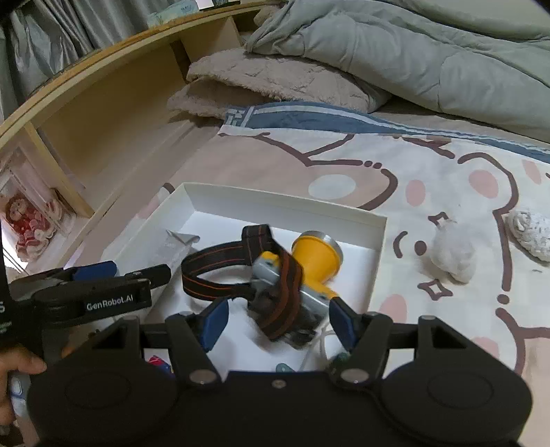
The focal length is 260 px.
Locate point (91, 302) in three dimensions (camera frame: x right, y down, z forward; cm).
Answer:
(-11.9, 4.8, 13.0)

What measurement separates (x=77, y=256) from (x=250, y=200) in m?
0.379

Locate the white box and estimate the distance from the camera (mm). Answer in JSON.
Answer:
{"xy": [374, 240], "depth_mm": 254}

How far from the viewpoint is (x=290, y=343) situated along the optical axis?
0.207 metres

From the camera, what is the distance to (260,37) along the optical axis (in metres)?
0.422

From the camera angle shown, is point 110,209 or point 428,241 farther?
point 110,209

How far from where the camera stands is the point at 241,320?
240 mm

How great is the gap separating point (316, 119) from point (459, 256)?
1.130 ft

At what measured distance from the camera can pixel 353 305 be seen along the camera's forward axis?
8.86 inches

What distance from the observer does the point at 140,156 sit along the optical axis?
0.568 m

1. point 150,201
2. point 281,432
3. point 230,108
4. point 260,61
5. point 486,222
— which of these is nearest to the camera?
point 281,432

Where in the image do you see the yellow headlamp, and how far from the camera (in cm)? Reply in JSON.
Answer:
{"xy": [310, 260], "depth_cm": 22.0}

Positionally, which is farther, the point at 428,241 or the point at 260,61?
the point at 260,61

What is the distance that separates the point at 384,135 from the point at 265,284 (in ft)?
1.053

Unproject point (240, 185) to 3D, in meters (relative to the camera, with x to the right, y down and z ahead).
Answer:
(-0.053, -0.059, 0.395)

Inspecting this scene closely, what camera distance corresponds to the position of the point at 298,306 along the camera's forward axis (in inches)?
7.47

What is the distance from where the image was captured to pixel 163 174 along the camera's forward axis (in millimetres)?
503

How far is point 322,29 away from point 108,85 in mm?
638

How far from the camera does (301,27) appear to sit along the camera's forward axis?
0.405m
